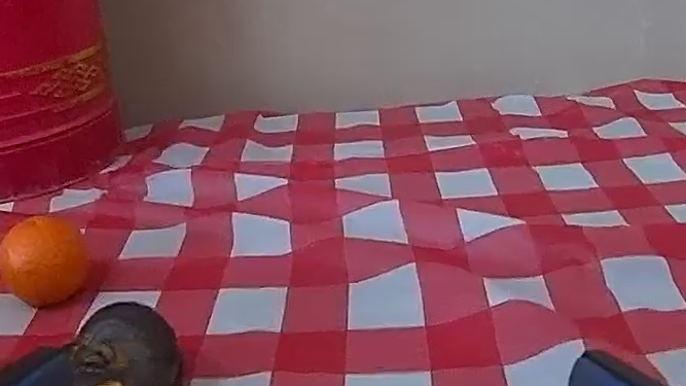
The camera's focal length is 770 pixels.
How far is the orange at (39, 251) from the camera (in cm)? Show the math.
Physical span ~ 3.9 cm
Endpoints: (29, 217), (56, 303)
Span in pixels = sqrt((56 - 29)**2 + (303 - 217)**2) = 90 px
Depth = focal length * physical span / span in pixels = 770 * 3.9 / 90 = 33.4 cm
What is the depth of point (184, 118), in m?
0.571
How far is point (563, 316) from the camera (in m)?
0.275
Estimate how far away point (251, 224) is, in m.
0.369
